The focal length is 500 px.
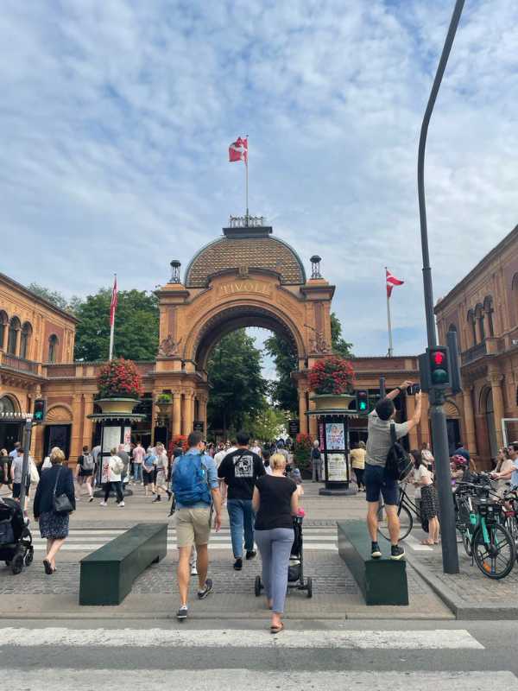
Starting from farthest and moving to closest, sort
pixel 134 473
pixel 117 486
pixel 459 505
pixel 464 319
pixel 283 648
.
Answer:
pixel 464 319, pixel 134 473, pixel 117 486, pixel 459 505, pixel 283 648

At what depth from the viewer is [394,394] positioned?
6.82m

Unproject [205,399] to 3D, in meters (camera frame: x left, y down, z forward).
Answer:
(4.31, 4.31, 39.97)

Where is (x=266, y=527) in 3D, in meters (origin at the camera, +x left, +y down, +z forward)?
(-0.08, 2.02, 5.57)

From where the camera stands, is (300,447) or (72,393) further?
(72,393)

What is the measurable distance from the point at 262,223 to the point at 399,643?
37.2 meters

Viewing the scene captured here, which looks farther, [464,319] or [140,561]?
[464,319]

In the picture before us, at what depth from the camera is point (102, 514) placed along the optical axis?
47.7 feet

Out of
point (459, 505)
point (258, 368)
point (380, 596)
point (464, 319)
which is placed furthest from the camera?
point (258, 368)

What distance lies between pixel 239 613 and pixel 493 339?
26.2 metres

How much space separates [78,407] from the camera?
36.0m

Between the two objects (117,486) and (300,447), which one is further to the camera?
(300,447)

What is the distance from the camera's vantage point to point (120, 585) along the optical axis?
6.19m

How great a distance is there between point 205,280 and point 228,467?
29.6m

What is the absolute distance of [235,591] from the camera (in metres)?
6.68

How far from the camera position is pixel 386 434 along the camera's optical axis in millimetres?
6473

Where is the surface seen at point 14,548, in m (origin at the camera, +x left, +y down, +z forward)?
(3.84, 3.17, 7.84)

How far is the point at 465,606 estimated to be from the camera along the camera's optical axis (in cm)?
573

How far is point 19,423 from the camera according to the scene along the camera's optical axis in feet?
105

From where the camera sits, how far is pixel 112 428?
20234 millimetres

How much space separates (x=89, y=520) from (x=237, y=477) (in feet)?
23.4

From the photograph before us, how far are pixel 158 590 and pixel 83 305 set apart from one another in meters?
49.9

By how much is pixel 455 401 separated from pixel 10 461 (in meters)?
27.2
